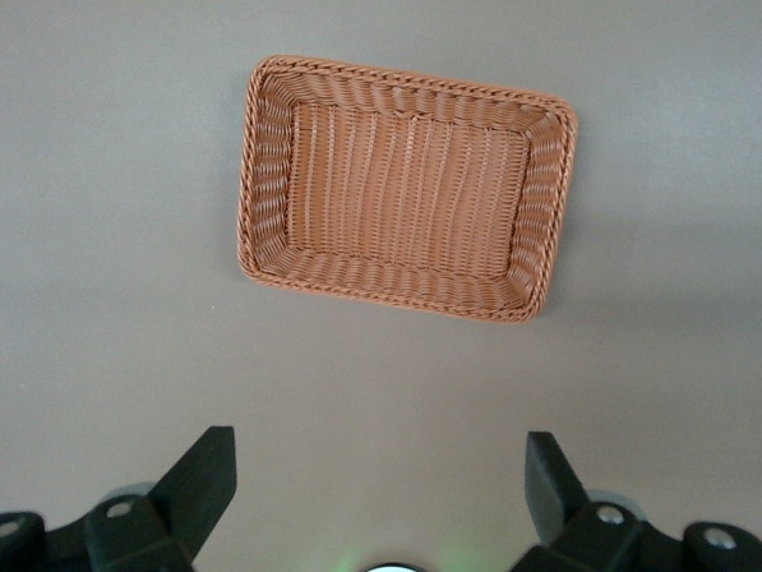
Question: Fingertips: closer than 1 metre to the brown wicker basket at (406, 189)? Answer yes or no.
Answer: Yes.

